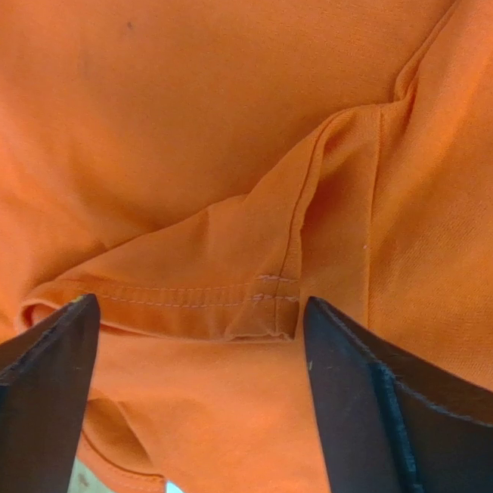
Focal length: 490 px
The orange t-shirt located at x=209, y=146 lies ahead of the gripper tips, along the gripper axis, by 5.7 cm.
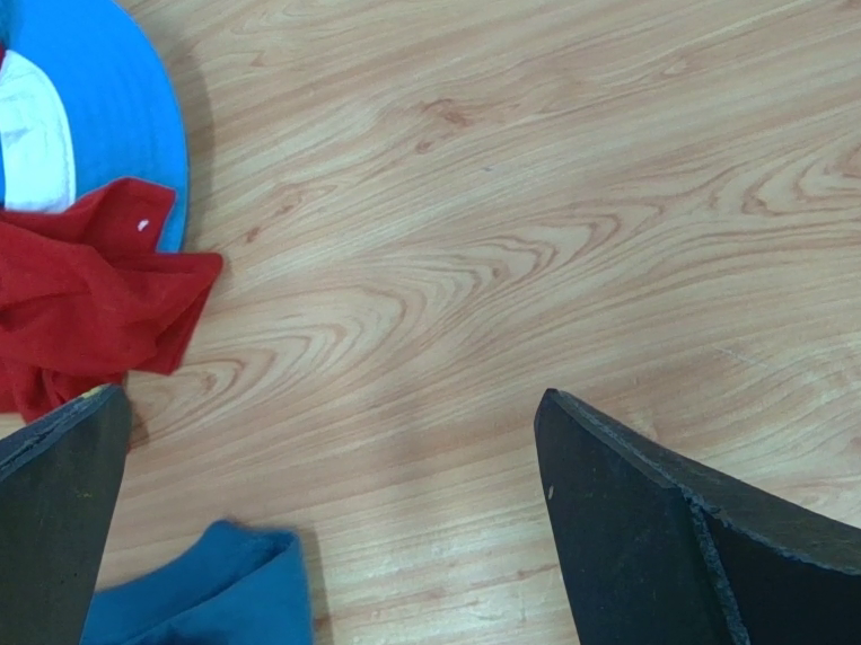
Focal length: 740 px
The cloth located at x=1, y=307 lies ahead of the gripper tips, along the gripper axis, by 13.2 cm.
